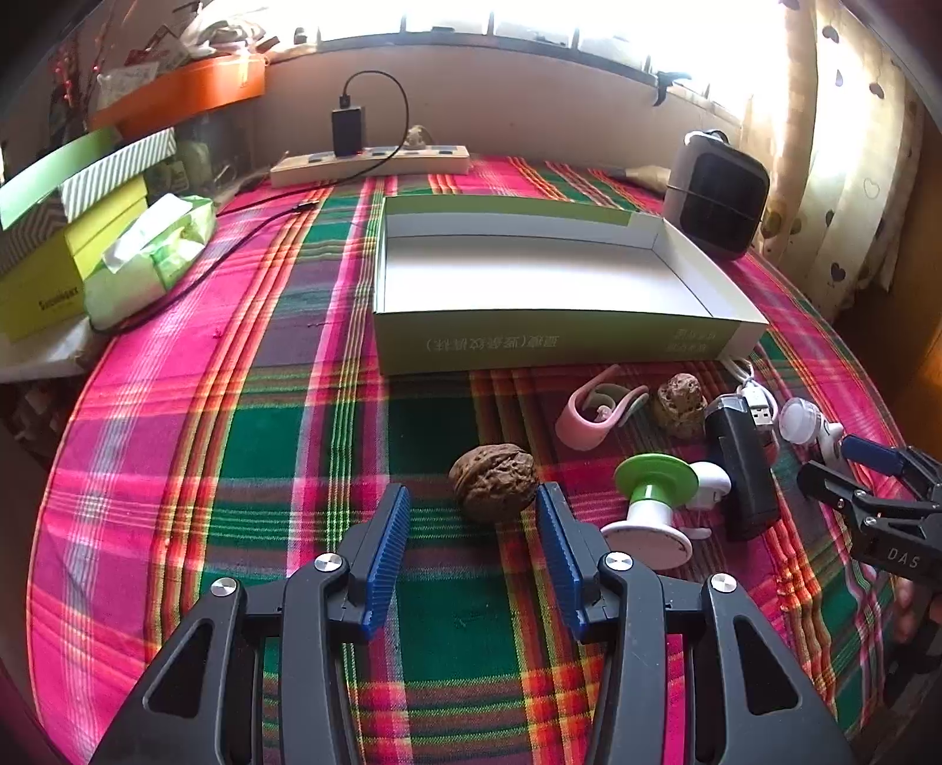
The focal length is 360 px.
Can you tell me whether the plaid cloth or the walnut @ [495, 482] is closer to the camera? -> the walnut
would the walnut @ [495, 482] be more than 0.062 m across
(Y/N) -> N
